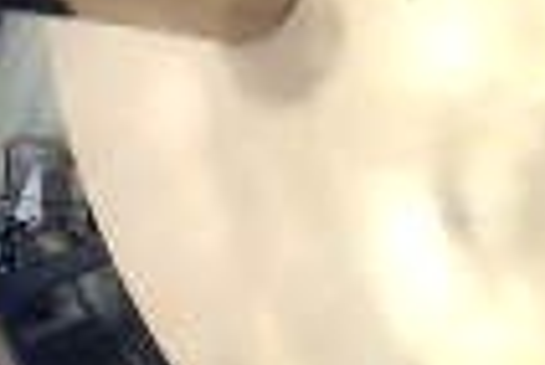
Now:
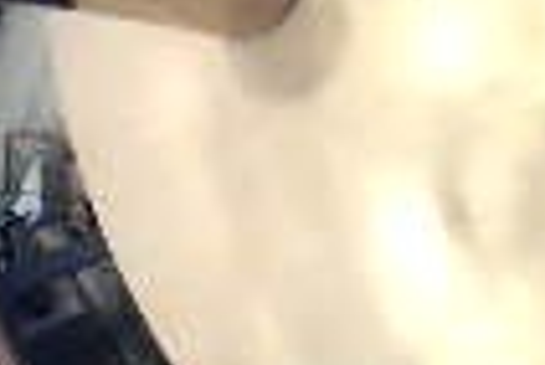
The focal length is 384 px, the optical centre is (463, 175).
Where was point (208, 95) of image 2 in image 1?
[207, 99]
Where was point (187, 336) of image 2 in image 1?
[187, 339]
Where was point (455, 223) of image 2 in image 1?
[454, 224]
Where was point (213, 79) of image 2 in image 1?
[211, 83]
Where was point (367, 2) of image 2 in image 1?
[363, 6]
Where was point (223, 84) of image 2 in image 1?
[221, 88]
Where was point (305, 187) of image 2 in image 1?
[305, 190]
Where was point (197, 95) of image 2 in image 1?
[196, 99]
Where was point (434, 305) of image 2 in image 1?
[434, 307]
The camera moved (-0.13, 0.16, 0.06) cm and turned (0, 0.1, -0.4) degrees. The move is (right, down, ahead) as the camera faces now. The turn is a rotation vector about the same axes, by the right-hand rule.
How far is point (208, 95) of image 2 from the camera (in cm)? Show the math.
Match in image 1: (207, 99)
Lens distortion: too large to triangulate
Depth ≈ 29.3 cm
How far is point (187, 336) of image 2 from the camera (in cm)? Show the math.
Match in image 1: (187, 339)
Lens distortion: too large to triangulate
Depth ≈ 33.9 cm
